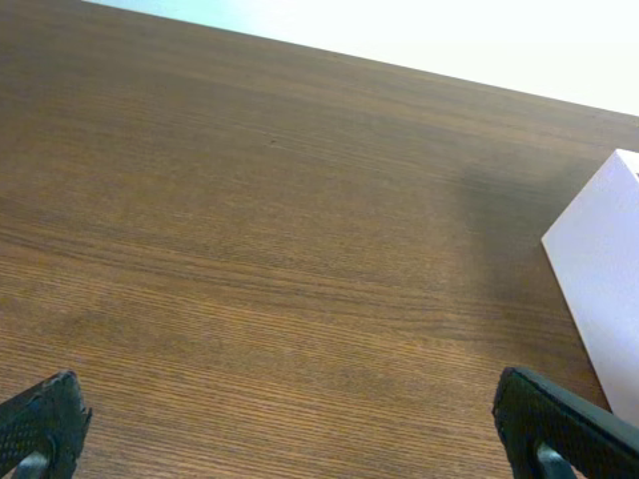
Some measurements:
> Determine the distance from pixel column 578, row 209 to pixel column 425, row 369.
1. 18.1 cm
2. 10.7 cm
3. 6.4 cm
1
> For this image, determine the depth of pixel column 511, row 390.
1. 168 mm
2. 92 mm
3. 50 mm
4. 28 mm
2
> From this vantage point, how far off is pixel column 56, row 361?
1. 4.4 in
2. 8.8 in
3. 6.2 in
2
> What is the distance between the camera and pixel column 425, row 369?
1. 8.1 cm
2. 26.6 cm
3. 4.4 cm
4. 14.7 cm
2
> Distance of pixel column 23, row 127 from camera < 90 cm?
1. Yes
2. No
1
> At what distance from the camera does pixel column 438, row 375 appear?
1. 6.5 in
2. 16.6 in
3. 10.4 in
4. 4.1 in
3
